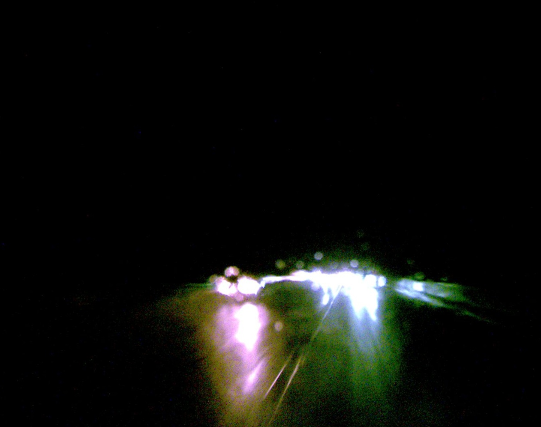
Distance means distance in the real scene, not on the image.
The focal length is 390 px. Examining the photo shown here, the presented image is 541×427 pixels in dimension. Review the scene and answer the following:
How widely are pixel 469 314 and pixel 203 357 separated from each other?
8594mm

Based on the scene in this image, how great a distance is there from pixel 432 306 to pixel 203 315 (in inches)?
387

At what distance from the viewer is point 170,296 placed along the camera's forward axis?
27227mm

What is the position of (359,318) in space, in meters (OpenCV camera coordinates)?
(2.94, 3.51, 12.64)

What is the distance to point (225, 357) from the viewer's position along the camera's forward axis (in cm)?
778

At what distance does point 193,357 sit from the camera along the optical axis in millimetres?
8043

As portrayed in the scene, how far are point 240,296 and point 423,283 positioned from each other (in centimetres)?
1091

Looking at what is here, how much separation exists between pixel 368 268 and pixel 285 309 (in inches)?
568

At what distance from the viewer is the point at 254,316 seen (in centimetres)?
1490

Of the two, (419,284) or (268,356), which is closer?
(268,356)

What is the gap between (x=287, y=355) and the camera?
7.58m

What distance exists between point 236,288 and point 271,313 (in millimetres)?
8351

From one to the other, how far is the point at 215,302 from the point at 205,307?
3.82 metres

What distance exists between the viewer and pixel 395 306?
16450mm

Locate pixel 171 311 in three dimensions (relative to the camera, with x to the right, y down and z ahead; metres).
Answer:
(-4.67, 4.63, 19.13)

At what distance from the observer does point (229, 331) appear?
37.6ft

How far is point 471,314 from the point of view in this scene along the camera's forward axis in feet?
37.3

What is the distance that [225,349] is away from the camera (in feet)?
28.3

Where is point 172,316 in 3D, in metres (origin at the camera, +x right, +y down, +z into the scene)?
(-4.00, 4.22, 16.45)
